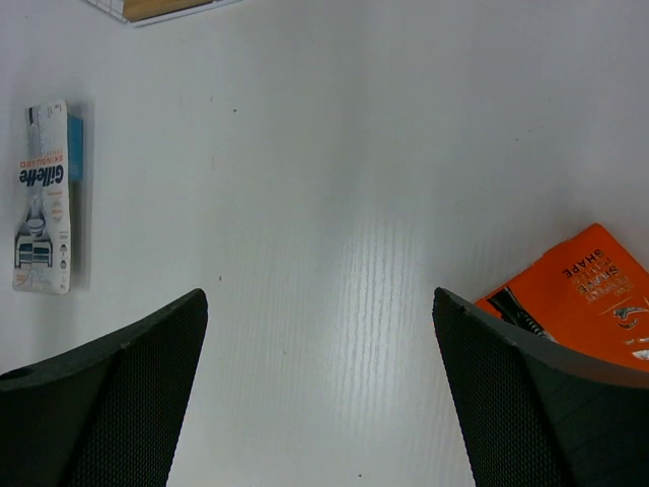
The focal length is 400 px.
Which would a lidar pulse from the camera bounce back from later: the orange pack at <582, 296> or the small white pack at <53, 164>?
Answer: The small white pack.
To stack the orange pack at <582, 296> on top of the small white pack at <53, 164>, which way across the picture must the orange pack at <582, 296> be moved, right or left?
Answer: Left.
Relative to the small white pack at <53, 164>, does the orange pack at <582, 296> belong to the background or the foreground of the shot?
Answer: The foreground.
If the orange pack at <582, 296> were shoved sideways into the small white pack at <53, 164>, which side of the orange pack at <582, 296> would take the hit, left or right, as the camera sees it?
Answer: Left.
